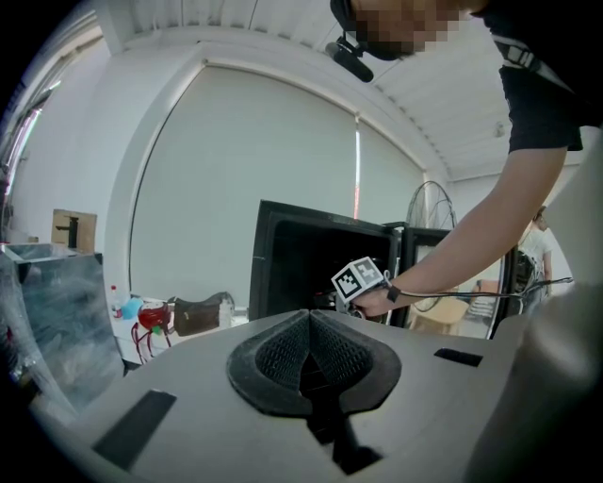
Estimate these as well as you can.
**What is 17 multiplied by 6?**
17 multiplied by 6 is 102.

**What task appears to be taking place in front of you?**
Someone seems to be using a hand-held device with a marker cube at an open black appliance.

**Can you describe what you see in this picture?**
A person in a dark short-sleeved shirt reaches toward an open black box-like appliance while holding a device with a black-and-white marker cube, with a dark gripper in front and a white-walled room behind.

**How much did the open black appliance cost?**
I can't tell from the photo.

**Give me the direct distance from the point at (310,260) to the spot at pixel (239,274). Measure in m. Tell me briefly.**
Around 0.567 m.

